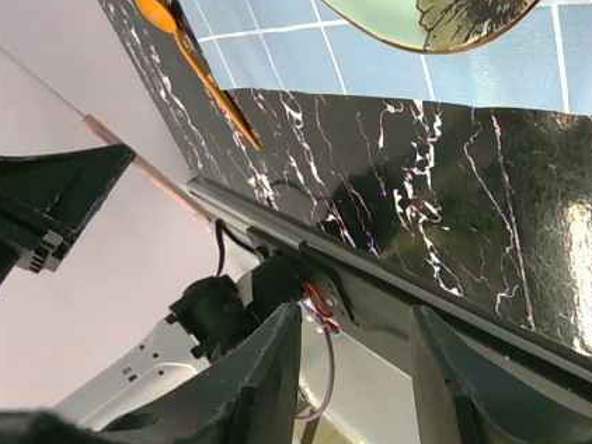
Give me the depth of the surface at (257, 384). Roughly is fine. 9 cm.
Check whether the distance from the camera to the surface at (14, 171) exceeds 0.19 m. Yes.
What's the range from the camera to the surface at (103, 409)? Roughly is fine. 54 cm.
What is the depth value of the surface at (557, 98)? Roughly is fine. 22 cm.
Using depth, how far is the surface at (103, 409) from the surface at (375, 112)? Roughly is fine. 40 cm.
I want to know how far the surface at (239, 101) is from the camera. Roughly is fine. 52 cm.
